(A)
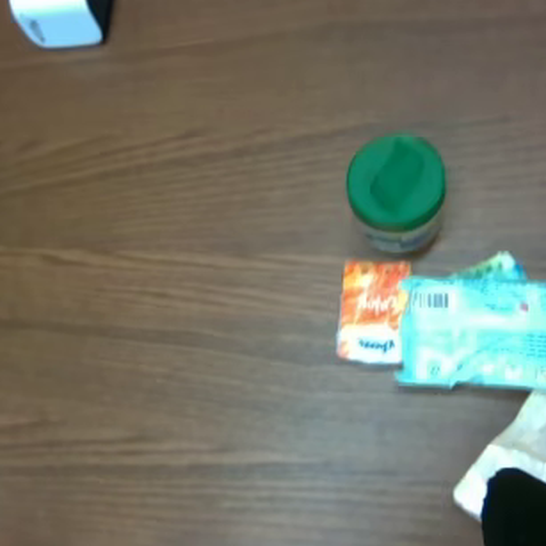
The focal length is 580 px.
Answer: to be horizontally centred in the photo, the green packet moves left.
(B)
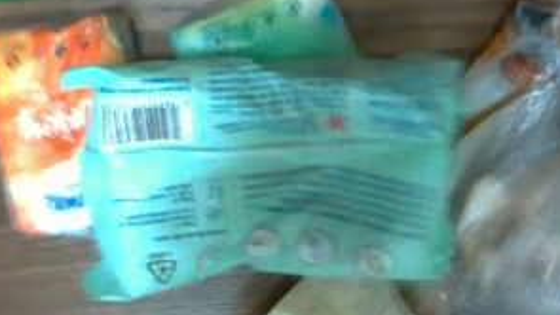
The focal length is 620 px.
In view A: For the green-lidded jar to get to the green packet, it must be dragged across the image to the right.
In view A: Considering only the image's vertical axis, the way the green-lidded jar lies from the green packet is up.
